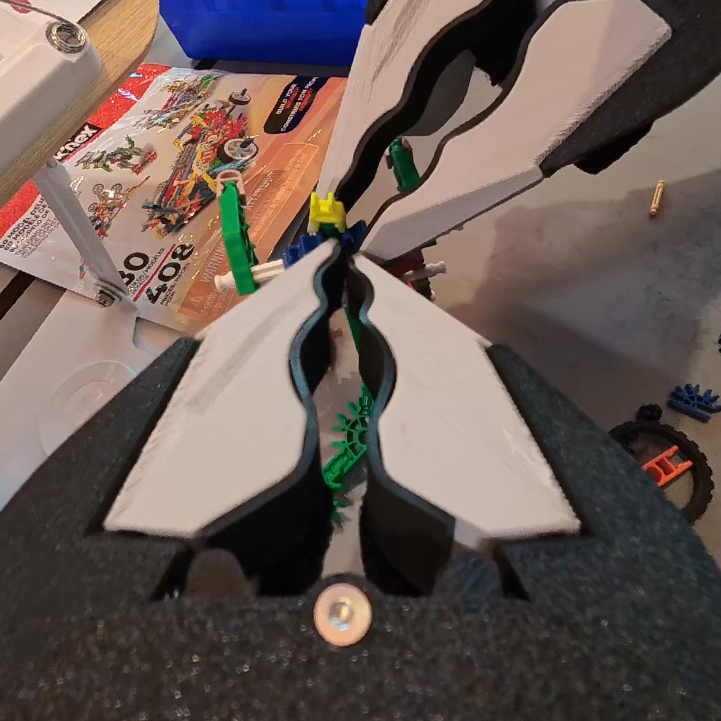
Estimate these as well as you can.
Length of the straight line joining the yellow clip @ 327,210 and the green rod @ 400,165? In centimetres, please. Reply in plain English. Straight-line distance, the yellow clip @ 327,210 to the green rod @ 400,165: 3.9 centimetres.
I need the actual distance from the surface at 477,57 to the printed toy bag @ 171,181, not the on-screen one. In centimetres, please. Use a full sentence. The segment joining the surface at 477,57 and the printed toy bag @ 171,181 has a length of 29.4 centimetres.
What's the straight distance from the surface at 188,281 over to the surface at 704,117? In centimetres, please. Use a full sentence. In the real scene, the surface at 188,281 and the surface at 704,117 are separated by 35.2 centimetres, point to point.
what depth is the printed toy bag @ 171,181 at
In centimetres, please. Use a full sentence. The printed toy bag @ 171,181 has a depth from the camera of 37.0 centimetres.
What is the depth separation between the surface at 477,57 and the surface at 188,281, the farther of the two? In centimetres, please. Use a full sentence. Taking the surface at 477,57 as the reference, the surface at 188,281 is farther away by 16.6 centimetres.
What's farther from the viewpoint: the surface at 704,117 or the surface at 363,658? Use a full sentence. Depth comparison of the surface at 704,117 and the surface at 363,658: the farther is the surface at 704,117.
